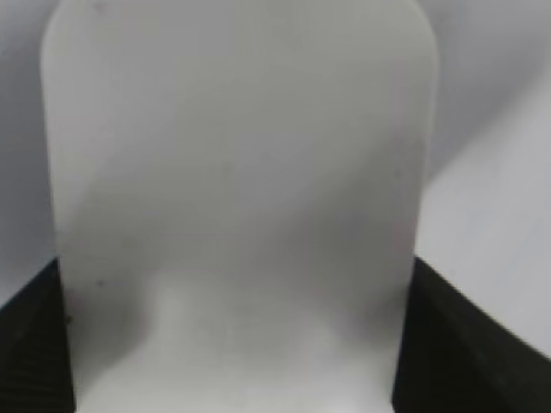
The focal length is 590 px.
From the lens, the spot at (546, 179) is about 0.164 metres away.
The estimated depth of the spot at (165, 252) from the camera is 0.097 metres.
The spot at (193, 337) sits 0.105 metres from the camera.
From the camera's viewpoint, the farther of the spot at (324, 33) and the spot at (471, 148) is the spot at (471, 148).
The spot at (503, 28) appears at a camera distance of 0.140 metres.
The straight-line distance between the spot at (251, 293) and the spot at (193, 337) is 0.013 metres.
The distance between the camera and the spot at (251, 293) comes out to 0.102 metres.
